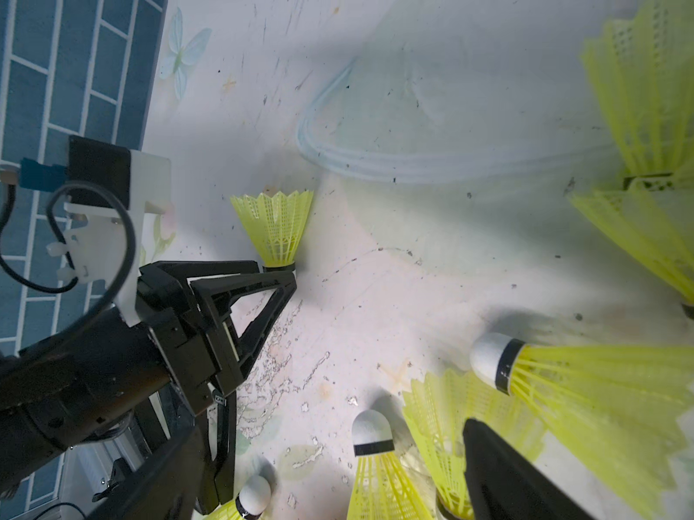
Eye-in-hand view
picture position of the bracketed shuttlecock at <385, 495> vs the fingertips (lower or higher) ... lower
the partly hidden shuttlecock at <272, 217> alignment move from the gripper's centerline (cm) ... left 4 and up 1
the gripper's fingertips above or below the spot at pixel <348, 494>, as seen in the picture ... above
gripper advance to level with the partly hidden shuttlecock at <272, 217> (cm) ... 17
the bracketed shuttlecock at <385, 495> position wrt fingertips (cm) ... right 4, down 10 and forward 4
